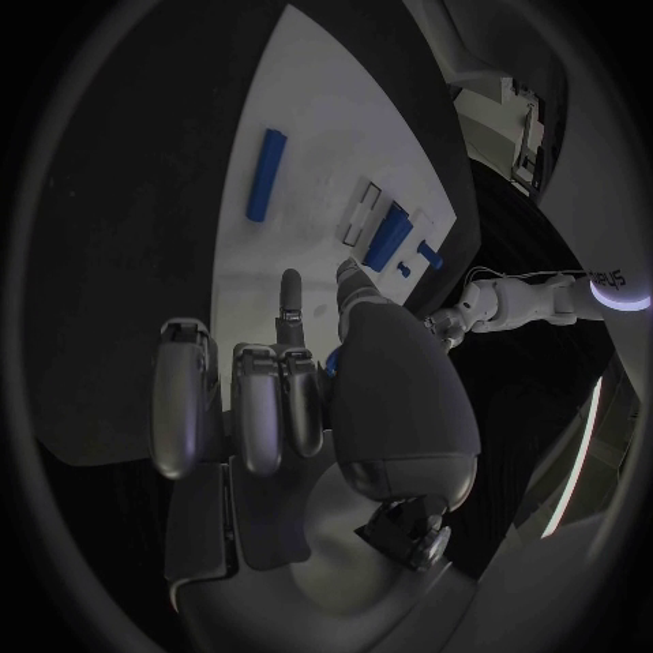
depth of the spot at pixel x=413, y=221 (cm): 22.8
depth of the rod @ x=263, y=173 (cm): 10.0
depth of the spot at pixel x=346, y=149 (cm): 13.0
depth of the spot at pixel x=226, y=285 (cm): 14.8
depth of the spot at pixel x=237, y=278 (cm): 15.1
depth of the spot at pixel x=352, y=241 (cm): 18.5
